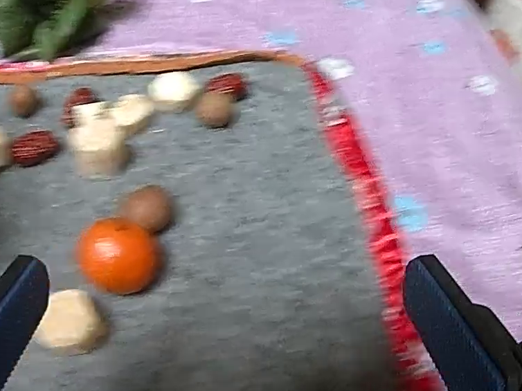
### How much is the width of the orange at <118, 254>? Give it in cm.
3.6 cm

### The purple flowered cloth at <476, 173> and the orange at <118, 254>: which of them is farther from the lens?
The purple flowered cloth

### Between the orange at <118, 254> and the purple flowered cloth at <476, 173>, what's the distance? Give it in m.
0.200 m

